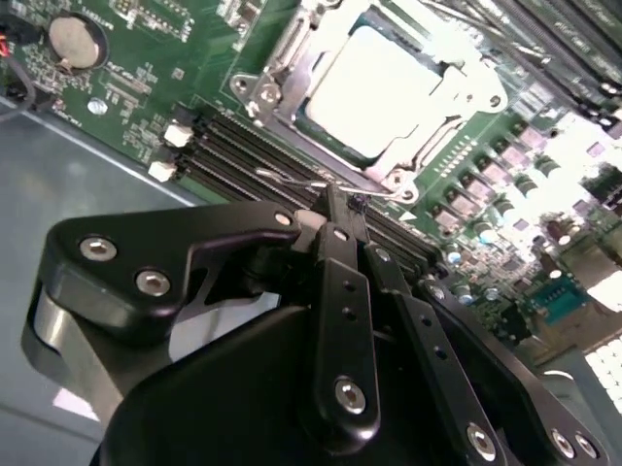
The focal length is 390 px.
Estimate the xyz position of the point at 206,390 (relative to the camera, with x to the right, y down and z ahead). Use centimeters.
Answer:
(-1.6, 2.6, 6.1)

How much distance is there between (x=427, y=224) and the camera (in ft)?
0.657

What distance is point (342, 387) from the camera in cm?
6.4

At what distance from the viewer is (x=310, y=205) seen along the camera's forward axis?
19.6 cm

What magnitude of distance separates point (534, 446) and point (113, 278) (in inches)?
3.48

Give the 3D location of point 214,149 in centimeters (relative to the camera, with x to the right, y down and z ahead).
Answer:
(-4.5, -3.9, 18.1)

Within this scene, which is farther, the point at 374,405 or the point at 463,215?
the point at 463,215

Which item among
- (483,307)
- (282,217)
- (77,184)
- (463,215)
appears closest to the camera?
(282,217)

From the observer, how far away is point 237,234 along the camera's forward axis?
0.311 ft

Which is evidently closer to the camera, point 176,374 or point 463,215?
point 176,374

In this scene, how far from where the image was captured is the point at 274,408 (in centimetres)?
6.4

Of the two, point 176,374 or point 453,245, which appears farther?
point 453,245

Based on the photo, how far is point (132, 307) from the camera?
65 mm

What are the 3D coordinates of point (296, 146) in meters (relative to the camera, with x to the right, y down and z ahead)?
(-0.006, -0.040, 0.180)

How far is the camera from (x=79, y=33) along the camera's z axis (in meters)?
0.155

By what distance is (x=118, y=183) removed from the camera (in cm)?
18.0

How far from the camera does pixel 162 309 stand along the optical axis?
0.221 ft

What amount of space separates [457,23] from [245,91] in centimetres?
9.0

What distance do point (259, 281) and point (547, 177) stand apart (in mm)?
144

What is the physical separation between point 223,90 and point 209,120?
15 millimetres

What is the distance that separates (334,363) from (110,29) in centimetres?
16.6

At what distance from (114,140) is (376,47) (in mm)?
130

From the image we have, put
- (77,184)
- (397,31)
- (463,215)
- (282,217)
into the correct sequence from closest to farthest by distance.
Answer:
(282,217), (397,31), (77,184), (463,215)
